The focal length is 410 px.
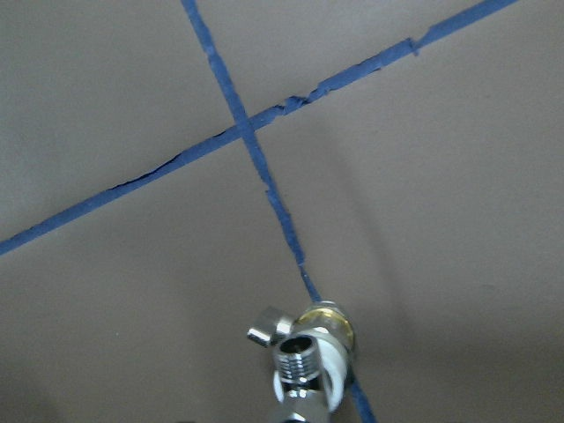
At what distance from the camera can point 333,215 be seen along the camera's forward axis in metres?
0.28

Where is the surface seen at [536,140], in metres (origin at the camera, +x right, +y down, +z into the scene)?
(0.161, -0.044, 0.259)

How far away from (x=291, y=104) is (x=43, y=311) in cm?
25.5

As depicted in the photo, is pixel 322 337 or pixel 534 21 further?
pixel 534 21

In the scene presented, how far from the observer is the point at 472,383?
270mm

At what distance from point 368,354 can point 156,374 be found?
0.16 m

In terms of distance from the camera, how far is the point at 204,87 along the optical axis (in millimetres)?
297

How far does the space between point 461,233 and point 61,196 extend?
0.30 metres

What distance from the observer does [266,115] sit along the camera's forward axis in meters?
0.29

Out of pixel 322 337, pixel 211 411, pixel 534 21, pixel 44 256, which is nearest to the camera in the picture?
pixel 322 337

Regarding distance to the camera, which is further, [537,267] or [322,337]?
[537,267]

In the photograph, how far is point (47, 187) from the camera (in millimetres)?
322

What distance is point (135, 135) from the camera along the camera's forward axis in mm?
307

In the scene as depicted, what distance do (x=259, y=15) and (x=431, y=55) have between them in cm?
12.1

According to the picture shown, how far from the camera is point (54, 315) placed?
12.78 inches

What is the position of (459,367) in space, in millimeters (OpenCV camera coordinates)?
(117, 104, 271)

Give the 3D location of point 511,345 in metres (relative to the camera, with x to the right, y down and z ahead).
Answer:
(0.149, 0.088, 0.265)

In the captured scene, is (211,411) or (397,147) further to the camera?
(211,411)

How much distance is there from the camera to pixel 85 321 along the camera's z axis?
320mm

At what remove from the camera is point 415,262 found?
0.900 ft

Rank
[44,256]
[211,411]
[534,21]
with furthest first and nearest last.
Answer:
[44,256] → [211,411] → [534,21]

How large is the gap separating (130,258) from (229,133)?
0.12 metres

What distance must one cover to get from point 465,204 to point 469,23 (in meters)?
0.12
